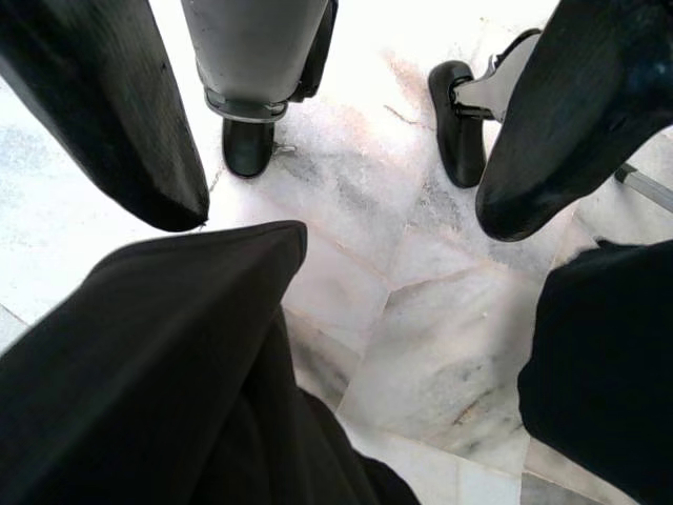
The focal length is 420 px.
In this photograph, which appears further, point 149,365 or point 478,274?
point 478,274

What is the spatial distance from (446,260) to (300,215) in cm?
23.5

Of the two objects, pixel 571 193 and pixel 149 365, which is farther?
pixel 571 193

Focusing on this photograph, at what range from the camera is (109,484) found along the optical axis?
47mm

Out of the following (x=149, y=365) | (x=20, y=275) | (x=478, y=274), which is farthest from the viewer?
(x=478, y=274)

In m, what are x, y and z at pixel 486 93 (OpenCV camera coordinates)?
(0.196, -0.213, 0.528)

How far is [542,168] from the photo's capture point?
0.245ft

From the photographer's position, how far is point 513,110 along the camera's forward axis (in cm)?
8.2

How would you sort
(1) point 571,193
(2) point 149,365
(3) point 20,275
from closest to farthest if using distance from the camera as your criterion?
1. (2) point 149,365
2. (1) point 571,193
3. (3) point 20,275

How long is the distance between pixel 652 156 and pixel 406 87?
43.1cm

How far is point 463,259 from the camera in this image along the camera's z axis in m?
0.649

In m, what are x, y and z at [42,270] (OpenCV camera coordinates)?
(-0.385, 0.014, 0.554)

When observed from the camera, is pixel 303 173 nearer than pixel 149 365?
No

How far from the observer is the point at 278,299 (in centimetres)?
9.9

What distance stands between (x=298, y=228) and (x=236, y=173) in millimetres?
481

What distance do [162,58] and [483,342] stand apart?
0.674m

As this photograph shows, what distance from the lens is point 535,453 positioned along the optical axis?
70.6 cm

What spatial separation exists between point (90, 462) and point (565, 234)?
0.747 meters

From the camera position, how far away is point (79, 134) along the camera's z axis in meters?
0.062

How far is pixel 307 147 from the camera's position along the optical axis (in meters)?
0.600

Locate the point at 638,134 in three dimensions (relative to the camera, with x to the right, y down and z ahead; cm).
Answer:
(4.7, -1.9, 6.4)

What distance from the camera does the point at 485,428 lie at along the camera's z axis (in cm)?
68.4

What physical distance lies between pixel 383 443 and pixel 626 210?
0.546m
